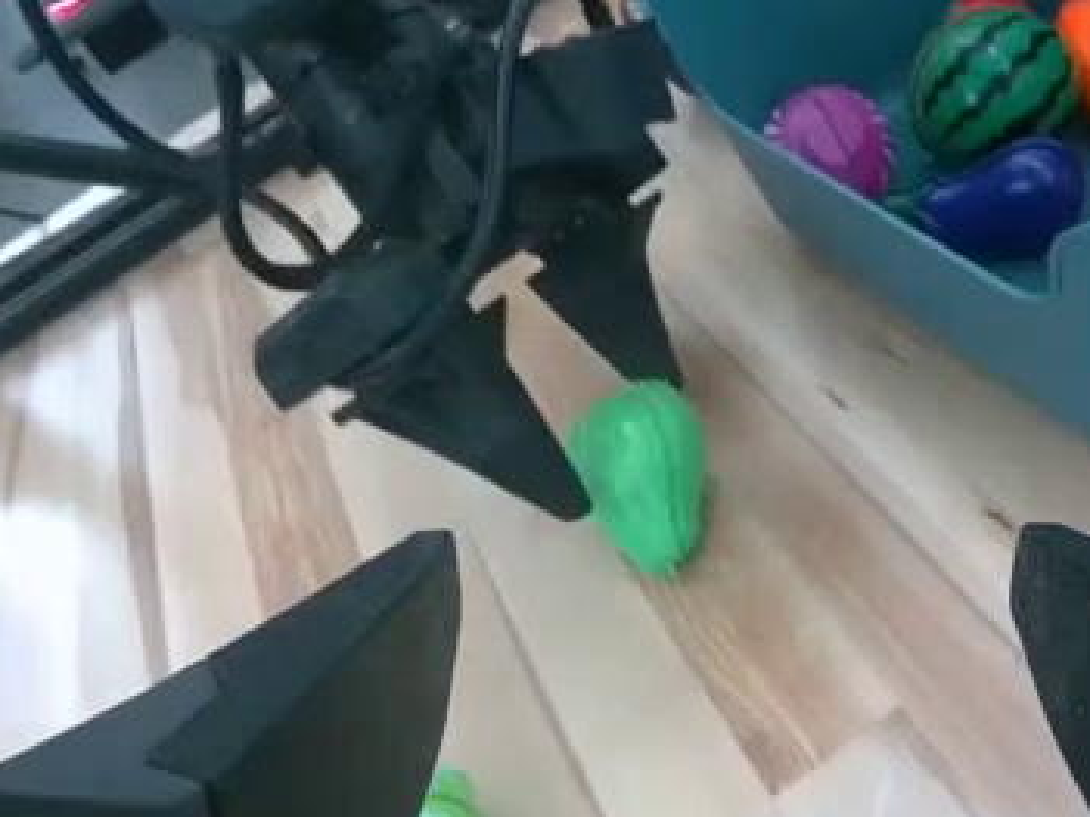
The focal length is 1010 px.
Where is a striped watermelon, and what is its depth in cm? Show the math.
Location: (995, 73)
Opposite edges: (965, 15), (1007, 142)
Size in pixels = √((1007 − 965)² + (142 − 15)²) = 134 px
Real size ≈ 5.0 cm
Distance from the camera = focal length × real size ÷ size in pixels = 1010 × 5.0 ÷ 134 = 37.7 cm
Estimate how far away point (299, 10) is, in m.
0.25
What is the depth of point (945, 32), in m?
0.38
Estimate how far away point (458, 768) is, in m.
0.32
